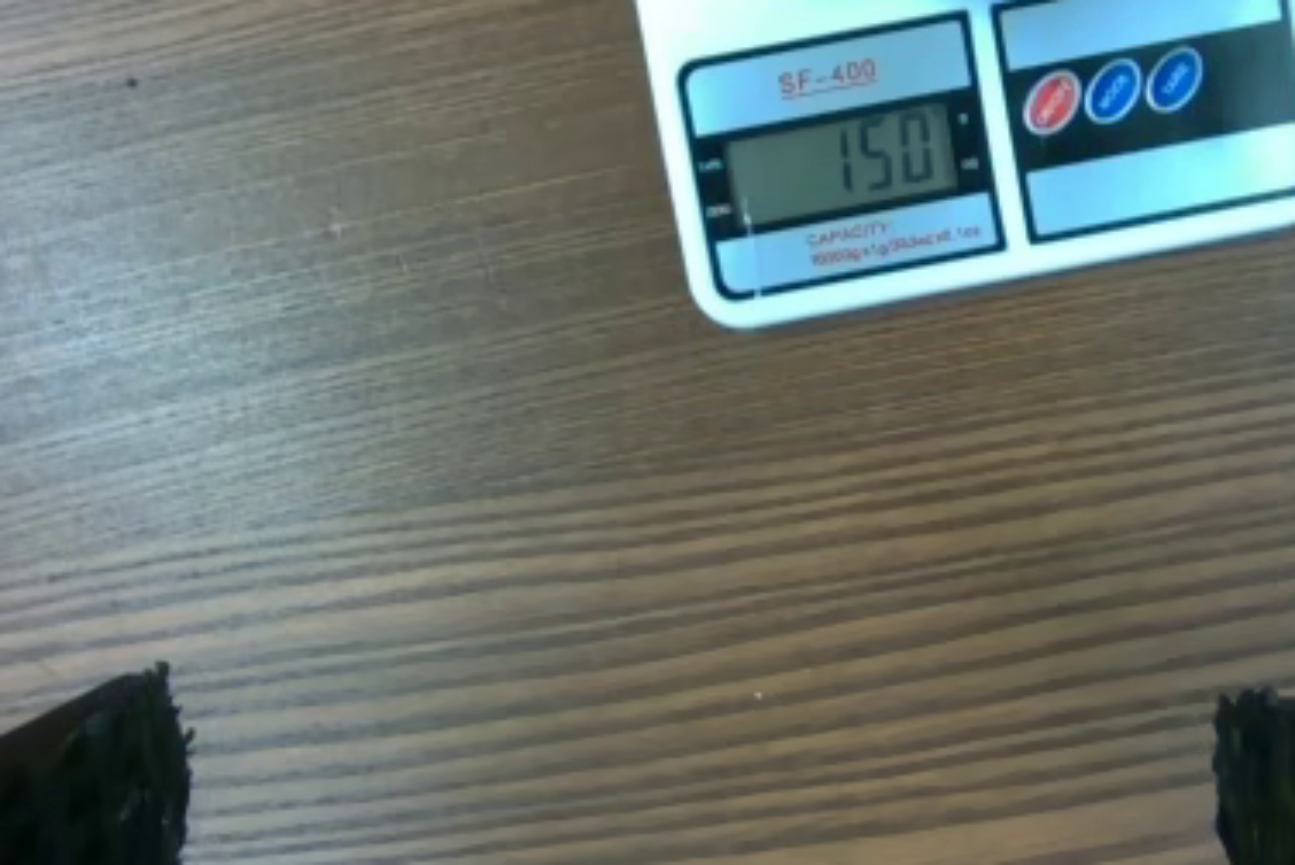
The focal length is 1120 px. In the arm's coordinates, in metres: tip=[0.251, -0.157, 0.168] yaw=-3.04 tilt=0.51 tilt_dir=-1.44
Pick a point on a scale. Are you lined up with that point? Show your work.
Scale: pixel (1007, 118)
Going straight down, the gripper lands at: (739, 530)
Error right in the image: about 0.061 m
Error up in the image: about 0.096 m
Image right, in the arm's axes = (cos(yaw), sin(yaw)) = (cos(-3.04), sin(-3.04)) = (-0.995, -0.101)
Image up, in the arm's axes = (-sin(yaw), cos(yaw)) = (0.101, -0.995)
Move = error right * image right + error up * image up = 0.061 * (-0.995, -0.101) + 0.096 * (0.101, -0.995) = (-0.051, -0.102) m
Goal = tip + move = (0.251, -0.157) + (-0.051, -0.102) = (0.200, -0.259) m
Length of the move = sqrt((-0.051)^2 + (-0.102)^2) = 0.114 m
Lined up (within 0.02 m)? 0.114 >= 0.02, so no
